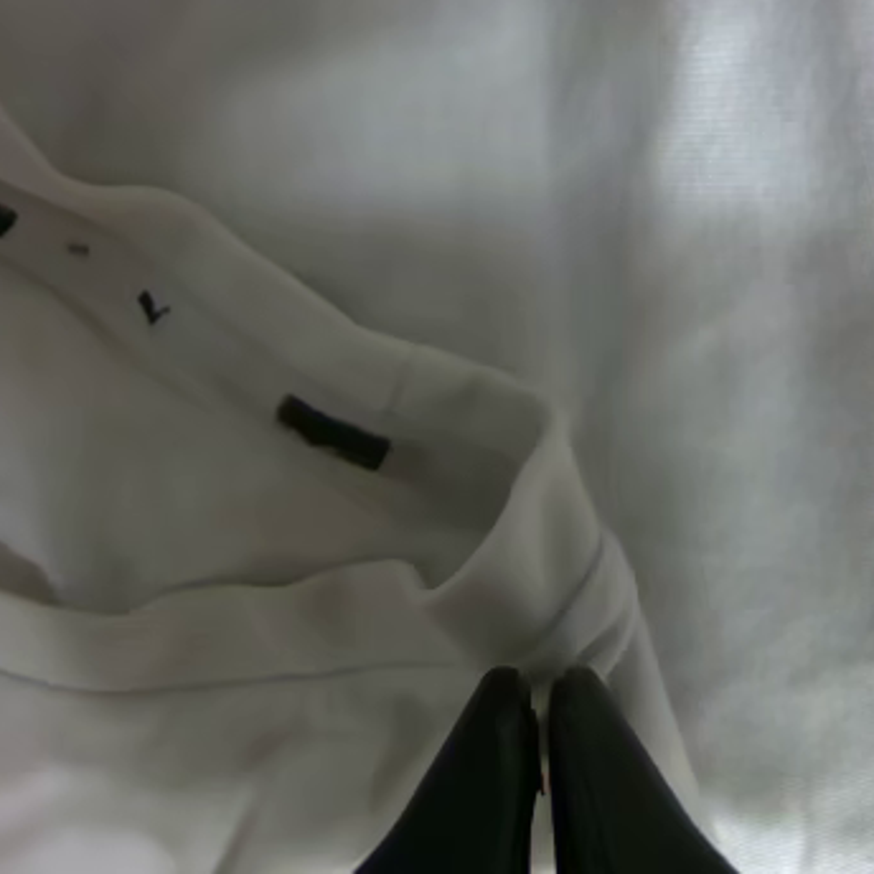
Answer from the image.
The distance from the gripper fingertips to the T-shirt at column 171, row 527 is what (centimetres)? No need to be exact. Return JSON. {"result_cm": 6}
